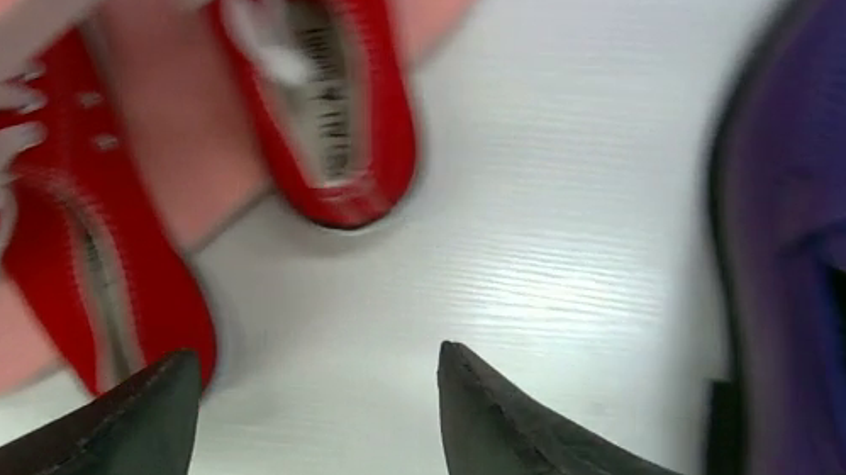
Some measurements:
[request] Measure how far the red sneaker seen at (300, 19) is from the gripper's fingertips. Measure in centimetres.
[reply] 12.0 centimetres
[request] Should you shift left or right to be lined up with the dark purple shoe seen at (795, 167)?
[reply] right
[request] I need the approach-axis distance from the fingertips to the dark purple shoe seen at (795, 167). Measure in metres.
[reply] 0.116 metres
